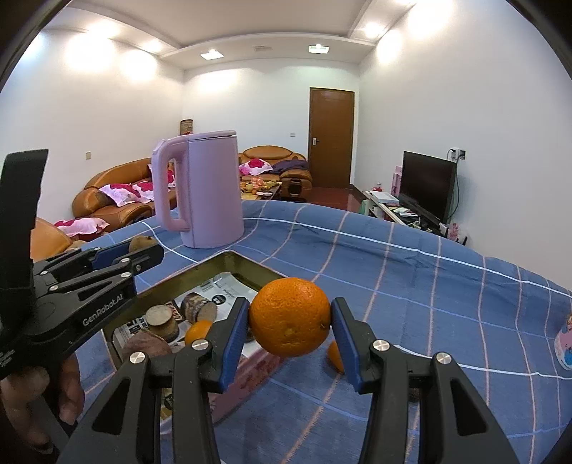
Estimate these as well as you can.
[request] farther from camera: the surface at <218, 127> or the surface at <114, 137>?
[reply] the surface at <218, 127>
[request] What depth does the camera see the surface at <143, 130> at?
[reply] 2.6 m
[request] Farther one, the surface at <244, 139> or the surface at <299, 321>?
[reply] the surface at <244, 139>
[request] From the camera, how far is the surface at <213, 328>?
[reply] 0.1 m
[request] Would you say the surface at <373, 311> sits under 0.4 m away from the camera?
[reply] yes
